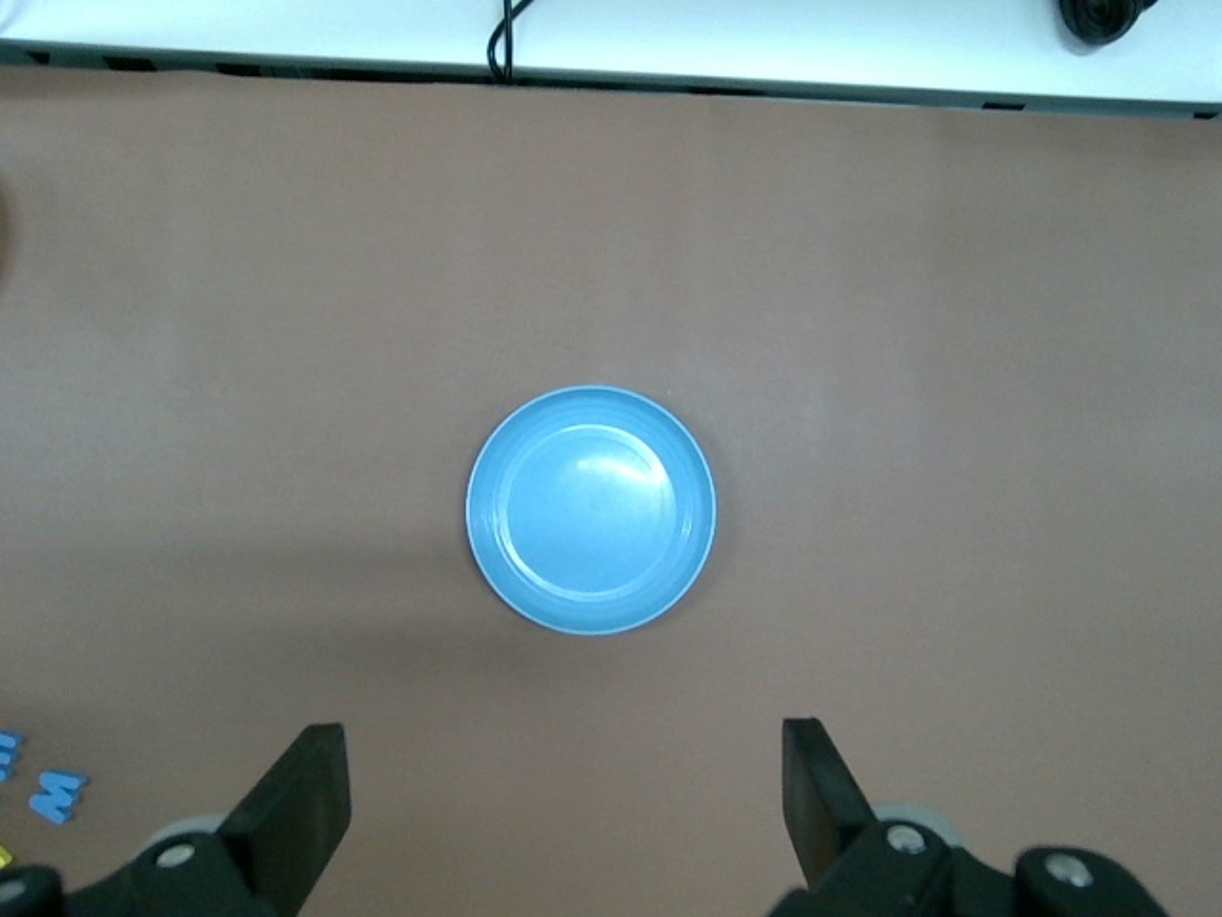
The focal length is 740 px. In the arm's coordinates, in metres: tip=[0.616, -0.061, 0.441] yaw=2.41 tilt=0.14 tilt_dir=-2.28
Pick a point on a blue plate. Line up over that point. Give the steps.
Blue plate: at (590, 511)
Spot straight below the gripper: (599, 550)
Offset right in the image ≈ -0.006 m
Offset up in the image ≈ 0.032 m
Image right, in the arm's axes = (cos(yaw), sin(yaw)) = (cos(2.41), sin(2.41)) = (-0.744, 0.668)
Image up, in the arm's axes = (-sin(yaw), cos(yaw)) = (-0.668, -0.744)
Move = offset right × image right + offset up × image up = -0.006 × (-0.744, 0.668) + 0.032 × (-0.668, -0.744) = (-0.017, -0.028) m
New position = tip + move = (0.616, -0.061) + (-0.017, -0.028) = (0.599, -0.089) m
Length of the move = √((-0.017)² + (-0.028)²) = 0.033 m
Lined up to begin with (within 0.02 m)? 0.033 ≥ 0.02, so no
